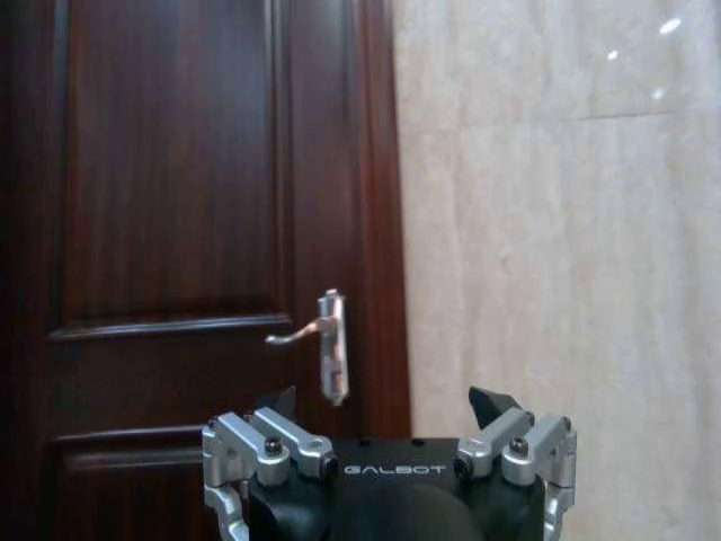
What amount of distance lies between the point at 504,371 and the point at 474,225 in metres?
0.17

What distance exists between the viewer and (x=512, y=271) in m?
0.54

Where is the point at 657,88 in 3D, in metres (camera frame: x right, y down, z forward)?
(0.444, -0.217, 0.557)

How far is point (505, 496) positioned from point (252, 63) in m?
0.70

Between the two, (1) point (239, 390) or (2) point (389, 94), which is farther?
(1) point (239, 390)

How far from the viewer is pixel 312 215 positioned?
2.135ft

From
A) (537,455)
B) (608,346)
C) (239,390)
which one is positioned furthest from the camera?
(239,390)

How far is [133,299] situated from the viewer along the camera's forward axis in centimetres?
65.2

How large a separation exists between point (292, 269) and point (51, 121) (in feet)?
1.67

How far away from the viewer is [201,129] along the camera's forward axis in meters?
0.67

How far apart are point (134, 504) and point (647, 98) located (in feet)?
3.18

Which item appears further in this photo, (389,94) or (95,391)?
(95,391)

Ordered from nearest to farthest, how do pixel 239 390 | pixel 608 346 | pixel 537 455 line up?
pixel 537 455 < pixel 608 346 < pixel 239 390

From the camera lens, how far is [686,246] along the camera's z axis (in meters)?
0.54

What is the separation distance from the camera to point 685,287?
54.0 cm

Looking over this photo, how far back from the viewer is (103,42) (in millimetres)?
689

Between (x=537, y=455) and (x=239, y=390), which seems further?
(x=239, y=390)

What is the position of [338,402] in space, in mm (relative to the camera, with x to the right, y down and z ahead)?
(-47, 159, 619)

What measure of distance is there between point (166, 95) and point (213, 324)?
13.14 inches

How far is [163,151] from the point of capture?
66.9cm

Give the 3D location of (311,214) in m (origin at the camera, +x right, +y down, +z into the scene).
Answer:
(-0.097, -0.084, 0.651)

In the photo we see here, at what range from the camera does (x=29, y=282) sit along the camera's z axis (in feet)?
2.16

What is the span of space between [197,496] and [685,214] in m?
0.85
